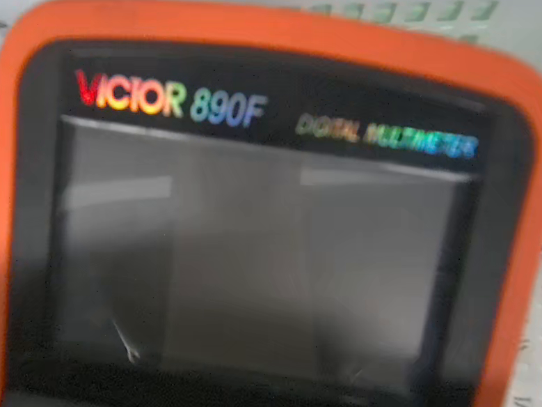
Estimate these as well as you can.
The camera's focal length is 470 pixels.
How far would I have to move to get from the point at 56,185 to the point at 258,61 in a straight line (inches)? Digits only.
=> 1.3
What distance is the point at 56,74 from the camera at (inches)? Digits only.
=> 2.6
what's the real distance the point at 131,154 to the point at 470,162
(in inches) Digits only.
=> 1.9
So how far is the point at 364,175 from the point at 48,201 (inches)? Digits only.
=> 1.8
